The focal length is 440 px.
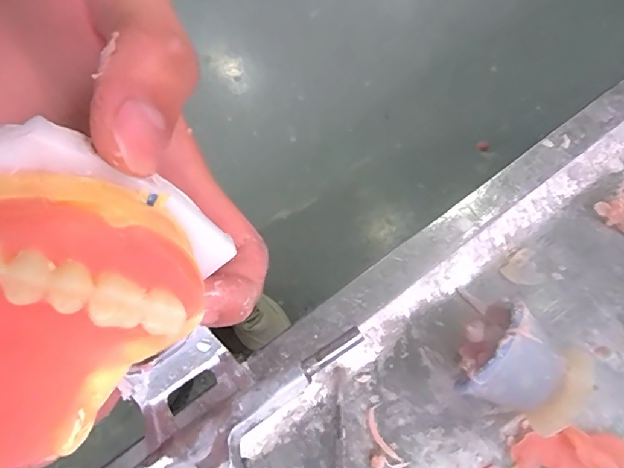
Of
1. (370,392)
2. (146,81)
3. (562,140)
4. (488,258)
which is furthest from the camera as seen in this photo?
(562,140)

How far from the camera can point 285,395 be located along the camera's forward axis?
0.409 feet

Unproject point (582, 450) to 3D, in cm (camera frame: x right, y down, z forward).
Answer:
(10.9, 8.7, 17.9)

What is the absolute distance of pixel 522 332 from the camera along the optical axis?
16.5 cm

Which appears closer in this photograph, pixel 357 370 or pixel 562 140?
pixel 357 370

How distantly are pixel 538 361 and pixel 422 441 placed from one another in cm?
6.2

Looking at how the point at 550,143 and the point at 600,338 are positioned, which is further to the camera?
the point at 550,143

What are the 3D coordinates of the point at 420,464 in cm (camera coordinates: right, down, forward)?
(4.6, 9.7, 18.7)

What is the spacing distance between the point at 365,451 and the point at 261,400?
8.9 centimetres

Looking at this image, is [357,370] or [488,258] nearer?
[357,370]

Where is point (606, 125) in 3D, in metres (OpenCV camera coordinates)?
(0.168, -0.062, 0.254)

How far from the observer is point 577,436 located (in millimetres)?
182

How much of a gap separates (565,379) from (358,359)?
84 millimetres

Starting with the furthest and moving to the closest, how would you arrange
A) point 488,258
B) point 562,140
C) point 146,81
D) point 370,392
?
point 562,140
point 488,258
point 370,392
point 146,81

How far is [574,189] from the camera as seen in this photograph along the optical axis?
0.240 metres

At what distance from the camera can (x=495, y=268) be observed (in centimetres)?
22.3

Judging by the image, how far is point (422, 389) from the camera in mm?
200

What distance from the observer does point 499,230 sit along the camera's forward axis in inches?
9.05

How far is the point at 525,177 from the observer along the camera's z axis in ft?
0.790

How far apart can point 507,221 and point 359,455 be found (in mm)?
137

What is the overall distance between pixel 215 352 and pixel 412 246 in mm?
127

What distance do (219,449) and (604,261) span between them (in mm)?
205

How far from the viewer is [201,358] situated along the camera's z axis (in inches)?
5.27
